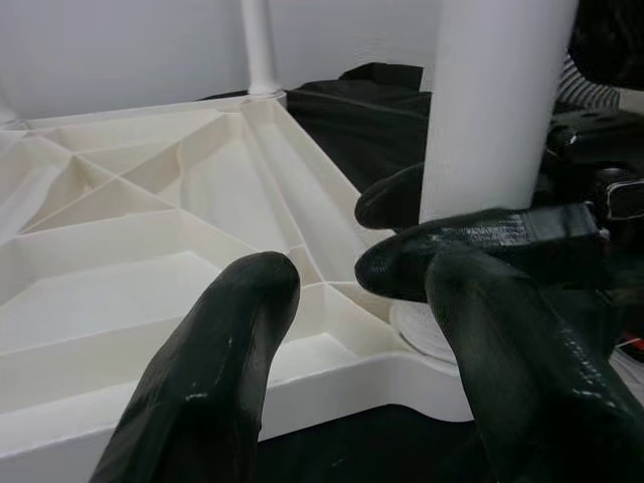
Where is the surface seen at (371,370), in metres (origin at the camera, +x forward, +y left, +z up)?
(0.162, -0.018, -0.051)

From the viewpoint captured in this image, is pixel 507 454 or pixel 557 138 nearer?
pixel 507 454

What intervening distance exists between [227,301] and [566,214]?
102 mm

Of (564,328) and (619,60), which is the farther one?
(619,60)

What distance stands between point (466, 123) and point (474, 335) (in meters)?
0.074

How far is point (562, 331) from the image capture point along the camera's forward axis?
0.203 feet

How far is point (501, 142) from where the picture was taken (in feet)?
0.401

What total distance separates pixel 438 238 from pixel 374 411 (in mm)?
82

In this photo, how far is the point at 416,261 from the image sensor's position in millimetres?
126

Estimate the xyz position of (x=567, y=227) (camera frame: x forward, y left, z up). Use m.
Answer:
(0.119, -0.070, 0.004)

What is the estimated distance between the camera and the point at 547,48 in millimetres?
114

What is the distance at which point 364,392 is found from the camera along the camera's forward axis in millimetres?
164

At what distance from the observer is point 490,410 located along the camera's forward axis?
2.70 inches

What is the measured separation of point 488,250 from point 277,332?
6.8 centimetres

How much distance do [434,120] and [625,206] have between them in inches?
2.52

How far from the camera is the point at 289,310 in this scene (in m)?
0.095

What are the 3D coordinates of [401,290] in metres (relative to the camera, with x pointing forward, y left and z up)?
(0.132, -0.025, -0.016)

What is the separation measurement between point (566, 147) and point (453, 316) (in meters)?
0.088

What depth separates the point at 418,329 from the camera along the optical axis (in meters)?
0.155

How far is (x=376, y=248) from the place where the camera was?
136mm
